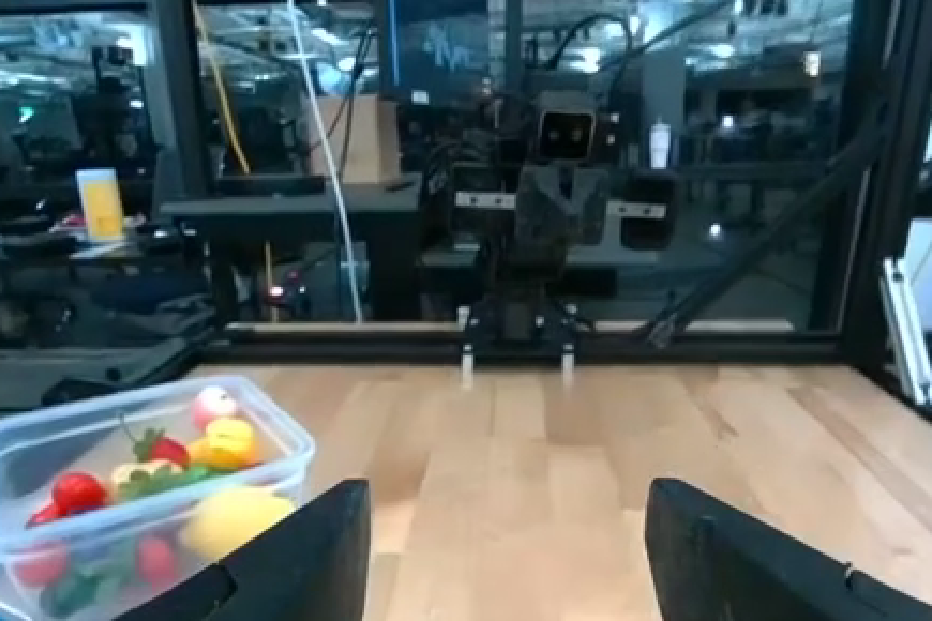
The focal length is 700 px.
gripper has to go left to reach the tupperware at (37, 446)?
yes
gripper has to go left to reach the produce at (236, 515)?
yes
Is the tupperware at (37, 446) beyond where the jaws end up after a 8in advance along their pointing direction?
yes
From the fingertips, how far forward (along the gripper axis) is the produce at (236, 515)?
Still 22.5cm.
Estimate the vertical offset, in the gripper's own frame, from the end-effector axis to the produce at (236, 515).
Go 13.0cm down.
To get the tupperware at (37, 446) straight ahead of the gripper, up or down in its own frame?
It's down.
